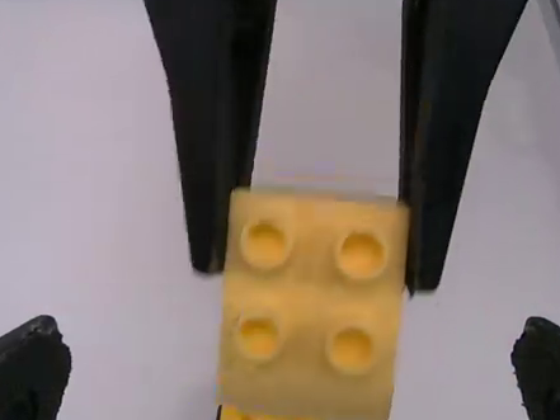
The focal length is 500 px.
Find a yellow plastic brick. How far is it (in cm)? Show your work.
Pixel: (315, 263)
Opposite edges: (224, 302), (399, 315)
Apparent span = sqrt((399 - 224)^2 + (315 - 302)^2) = 175 px
Real span: about 2.9 cm
Depth = focal length * real span / apparent span = 500 * 2.9 / 175 = 8.3 cm
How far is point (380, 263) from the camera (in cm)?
7.9
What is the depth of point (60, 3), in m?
0.44
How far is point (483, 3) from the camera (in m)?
0.07
